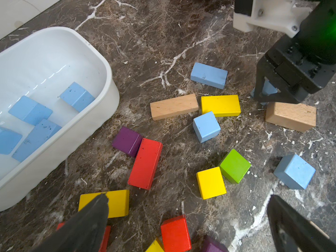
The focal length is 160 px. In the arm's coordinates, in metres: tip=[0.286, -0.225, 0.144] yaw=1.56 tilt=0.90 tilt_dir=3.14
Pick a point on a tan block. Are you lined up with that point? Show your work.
Tan block: at (290, 116)
Going straight down, the gripper lands at: (189, 195)
Gap right in the picture ≈ 0.147 m
Gap up in the picture ≈ 0.096 m
Picture right, in the arm's axes = (cos(yaw), sin(yaw)) = (cos(1.56), sin(1.56)) = (0.011, 1.000)
Picture up, in the arm's axes = (-sin(yaw), cos(yaw)) = (-1.000, 0.011)
Move = gap right * picture right + gap up * picture up = 0.147 * (0.011, 1.000) + 0.096 * (-1.000, 0.011) = (-0.094, 0.148) m
Goal = tip + move = (0.286, -0.225) + (-0.094, 0.148) = (0.192, -0.077) m
Length of the move = sqrt((-0.094)^2 + 0.148^2) = 0.175 m
Lined up (within 0.02 m)? 0.175 >= 0.02, so no
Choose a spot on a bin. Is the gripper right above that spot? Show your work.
Bin: at (99, 58)
Going straight down, the gripper lands at: (189, 195)
Gap right in the picture ≈ -0.125 m
Gap up in the picture ≈ 0.166 m
Picture right, in the arm's axes = (cos(yaw), sin(yaw)) = (cos(1.56), sin(1.56)) = (0.011, 1.000)
Picture up, in the arm's axes = (-sin(yaw), cos(yaw)) = (-1.000, 0.011)
Move = gap right * picture right + gap up * picture up = -0.125 * (0.011, 1.000) + 0.166 * (-1.000, 0.011) = (-0.167, -0.123) m
Goal = tip + move = (0.286, -0.225) + (-0.167, -0.123) = (0.119, -0.348) m
Length of the move = sqrt((-0.167)^2 + (-0.123)^2) = 0.207 m
Lined up (within 0.02 m)? 0.207 >= 0.02, so no
